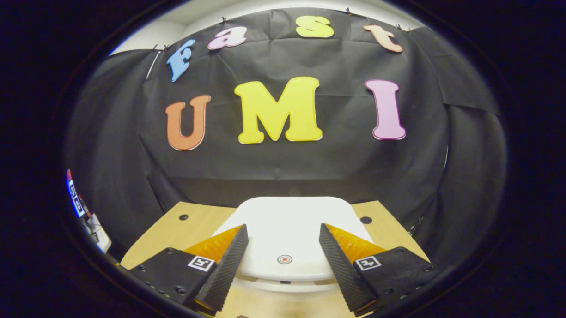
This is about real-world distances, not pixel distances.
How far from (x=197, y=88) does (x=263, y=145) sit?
1.579 feet

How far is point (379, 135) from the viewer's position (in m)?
0.508

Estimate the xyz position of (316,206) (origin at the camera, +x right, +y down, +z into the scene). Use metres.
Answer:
(0.056, 0.090, 0.231)

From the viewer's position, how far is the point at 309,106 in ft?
1.775

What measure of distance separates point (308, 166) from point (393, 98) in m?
0.518

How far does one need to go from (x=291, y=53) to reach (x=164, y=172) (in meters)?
0.991

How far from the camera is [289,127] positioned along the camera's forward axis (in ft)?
1.877

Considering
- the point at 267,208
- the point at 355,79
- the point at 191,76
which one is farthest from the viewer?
the point at 191,76

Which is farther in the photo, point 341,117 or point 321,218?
point 341,117

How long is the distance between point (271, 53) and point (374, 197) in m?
0.909

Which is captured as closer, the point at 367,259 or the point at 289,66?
the point at 367,259

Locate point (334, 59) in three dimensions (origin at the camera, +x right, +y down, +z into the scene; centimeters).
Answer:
(21.9, -49.5, 47.3)

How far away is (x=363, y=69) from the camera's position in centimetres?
45.6

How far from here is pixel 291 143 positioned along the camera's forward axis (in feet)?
1.939

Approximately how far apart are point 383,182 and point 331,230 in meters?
0.617

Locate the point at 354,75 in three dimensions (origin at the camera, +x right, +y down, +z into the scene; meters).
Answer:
(0.299, -0.407, 0.475)

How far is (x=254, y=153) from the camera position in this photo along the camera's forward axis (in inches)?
24.34

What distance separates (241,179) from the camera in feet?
2.132

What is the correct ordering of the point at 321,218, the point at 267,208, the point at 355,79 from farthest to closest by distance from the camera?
the point at 355,79 → the point at 267,208 → the point at 321,218

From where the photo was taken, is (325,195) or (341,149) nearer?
(341,149)

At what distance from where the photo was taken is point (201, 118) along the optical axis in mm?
594

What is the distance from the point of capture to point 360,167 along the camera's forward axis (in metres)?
0.567

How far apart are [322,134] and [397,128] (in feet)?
1.127
